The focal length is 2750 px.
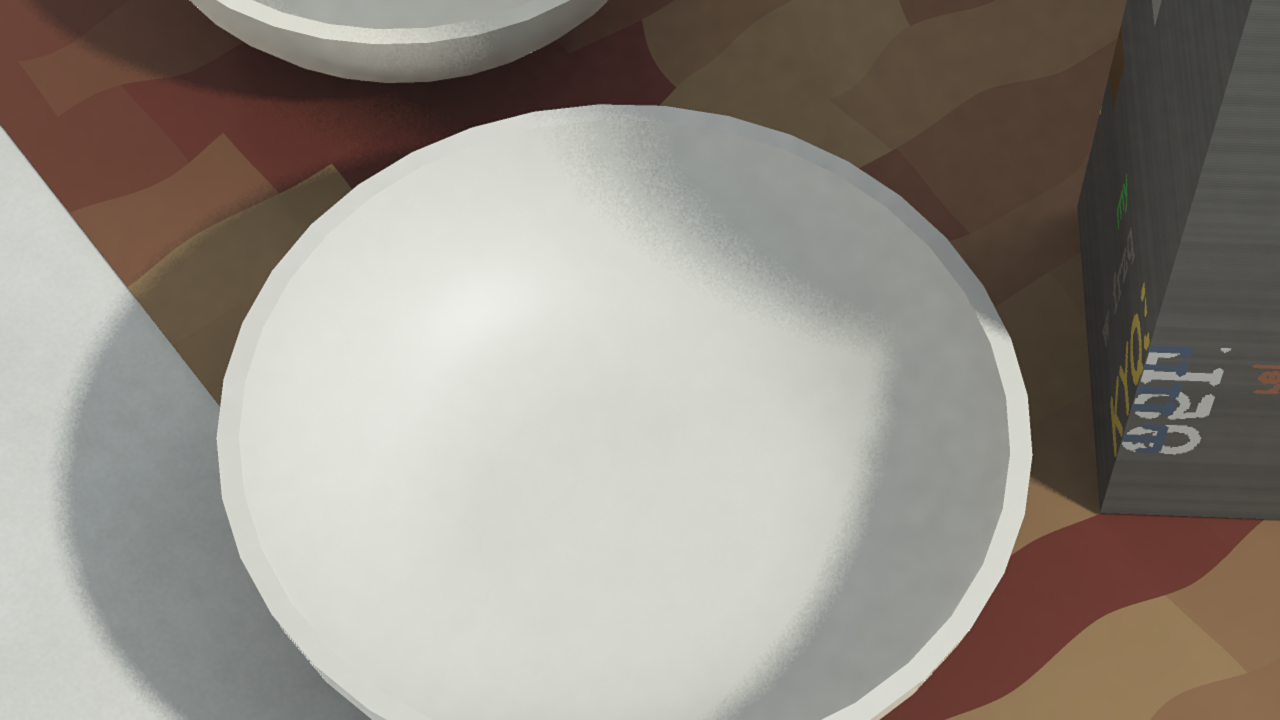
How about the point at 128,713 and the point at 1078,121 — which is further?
the point at 1078,121

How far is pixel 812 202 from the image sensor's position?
16.00 inches

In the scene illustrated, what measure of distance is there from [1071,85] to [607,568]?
121mm

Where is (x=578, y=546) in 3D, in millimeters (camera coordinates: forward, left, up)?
(395, 9, -27)

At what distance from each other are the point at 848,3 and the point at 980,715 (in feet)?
0.438

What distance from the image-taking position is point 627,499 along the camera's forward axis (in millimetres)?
399

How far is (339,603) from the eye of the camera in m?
0.379

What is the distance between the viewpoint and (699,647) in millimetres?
386

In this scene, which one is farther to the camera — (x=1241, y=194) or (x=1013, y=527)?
(x=1013, y=527)

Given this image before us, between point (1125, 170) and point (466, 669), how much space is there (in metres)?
0.117

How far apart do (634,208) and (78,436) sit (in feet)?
0.294

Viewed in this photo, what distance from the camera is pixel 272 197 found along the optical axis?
0.435 m

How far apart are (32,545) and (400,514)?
5.4cm

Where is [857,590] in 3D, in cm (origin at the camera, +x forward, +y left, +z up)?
(38.8, -3.1, -3.3)

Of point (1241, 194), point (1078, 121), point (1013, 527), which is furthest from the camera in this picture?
point (1078, 121)

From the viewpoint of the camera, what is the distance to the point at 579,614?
0.388 metres

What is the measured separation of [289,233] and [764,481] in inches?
3.43

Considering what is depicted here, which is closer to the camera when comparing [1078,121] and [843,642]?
[843,642]

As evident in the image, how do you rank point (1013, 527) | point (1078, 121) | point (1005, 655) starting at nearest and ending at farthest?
point (1013, 527) < point (1005, 655) < point (1078, 121)

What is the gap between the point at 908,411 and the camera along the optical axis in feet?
1.309

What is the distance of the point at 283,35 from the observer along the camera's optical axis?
418mm

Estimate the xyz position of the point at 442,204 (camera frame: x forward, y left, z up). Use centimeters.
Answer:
(40.6, 2.9, 2.3)

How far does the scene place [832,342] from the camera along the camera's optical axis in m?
0.408
